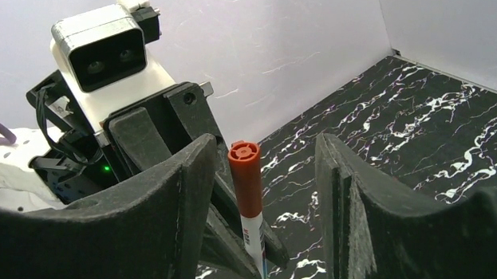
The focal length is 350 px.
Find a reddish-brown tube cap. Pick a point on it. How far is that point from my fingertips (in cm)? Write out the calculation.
Where the fingertips would meet: pixel (265, 140), depth ≈ 14.9 cm
Reddish-brown tube cap: pixel (245, 151), depth ≈ 13.2 cm
Ahead = object depth - fingertip depth = 13.2 - 14.9 = -1.7 cm
Right of the fingertips ≈ -0.7 cm
Down from the fingertips ≈ 0.3 cm
Total distance = √(ahead² + right² + down²) = √((-1.7)² + (-0.7)² + 0.3²) = 1.9 cm
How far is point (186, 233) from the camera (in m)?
0.101
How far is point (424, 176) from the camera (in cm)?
61.6
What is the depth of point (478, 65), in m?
0.753
